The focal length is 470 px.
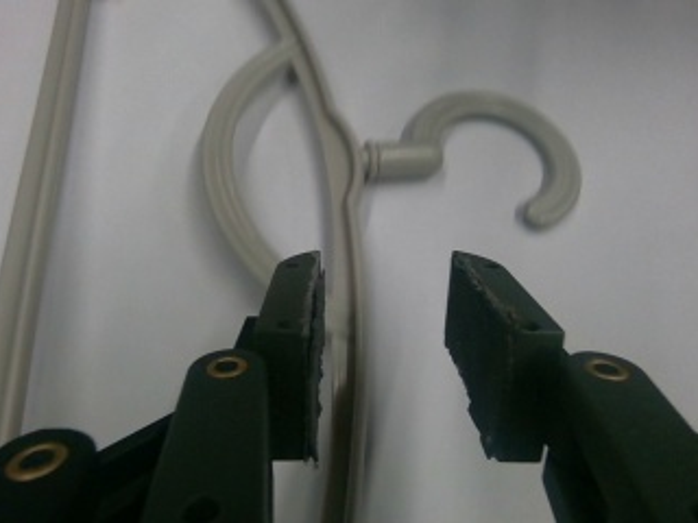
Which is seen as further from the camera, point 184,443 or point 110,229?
point 110,229

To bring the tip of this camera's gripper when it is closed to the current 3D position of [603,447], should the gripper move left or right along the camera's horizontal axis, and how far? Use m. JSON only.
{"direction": "right", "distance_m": 0.021}

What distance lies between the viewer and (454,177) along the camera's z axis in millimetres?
174

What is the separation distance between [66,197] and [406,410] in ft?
0.422

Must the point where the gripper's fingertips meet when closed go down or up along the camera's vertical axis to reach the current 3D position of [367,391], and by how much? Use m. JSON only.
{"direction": "down", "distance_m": 0.030}

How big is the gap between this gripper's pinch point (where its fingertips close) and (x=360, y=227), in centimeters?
5.0

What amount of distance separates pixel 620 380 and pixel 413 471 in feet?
0.237

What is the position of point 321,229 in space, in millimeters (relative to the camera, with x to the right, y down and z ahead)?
(-9, -11, 157)

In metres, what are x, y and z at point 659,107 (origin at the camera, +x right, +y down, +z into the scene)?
(0.134, -0.066, 0.203)

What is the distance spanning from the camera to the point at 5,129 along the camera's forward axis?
0.166 meters

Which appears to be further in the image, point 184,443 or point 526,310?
point 526,310

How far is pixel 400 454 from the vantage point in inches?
4.96

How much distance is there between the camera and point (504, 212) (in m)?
0.168

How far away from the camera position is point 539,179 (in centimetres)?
17.7

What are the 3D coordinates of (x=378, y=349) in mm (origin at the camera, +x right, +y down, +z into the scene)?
(9, 26, 139)

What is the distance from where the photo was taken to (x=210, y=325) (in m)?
0.138

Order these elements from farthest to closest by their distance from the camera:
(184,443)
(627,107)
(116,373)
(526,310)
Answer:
(627,107), (116,373), (526,310), (184,443)

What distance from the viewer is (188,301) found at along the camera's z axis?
141 millimetres

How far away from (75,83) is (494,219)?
0.165 m

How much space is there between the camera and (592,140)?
190mm

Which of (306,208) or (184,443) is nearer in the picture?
(184,443)

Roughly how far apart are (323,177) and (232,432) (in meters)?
0.122

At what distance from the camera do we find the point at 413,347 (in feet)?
0.462

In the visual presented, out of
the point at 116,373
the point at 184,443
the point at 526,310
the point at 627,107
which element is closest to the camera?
the point at 184,443

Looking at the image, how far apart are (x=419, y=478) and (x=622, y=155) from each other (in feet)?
0.485

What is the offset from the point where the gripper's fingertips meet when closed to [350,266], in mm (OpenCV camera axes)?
(-9, -5, 39)

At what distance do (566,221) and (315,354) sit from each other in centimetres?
12.2
